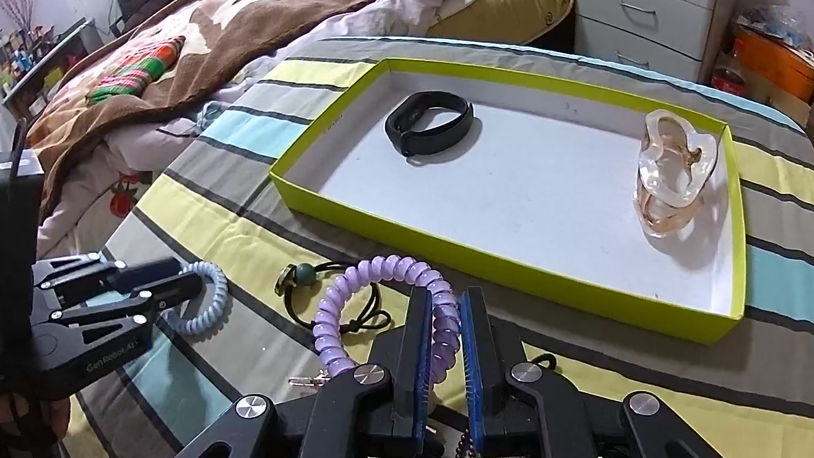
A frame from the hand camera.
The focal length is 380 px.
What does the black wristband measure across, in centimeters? 6.2 cm
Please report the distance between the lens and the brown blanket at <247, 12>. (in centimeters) 70.5 cm
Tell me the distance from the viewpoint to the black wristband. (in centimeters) 25.1 cm
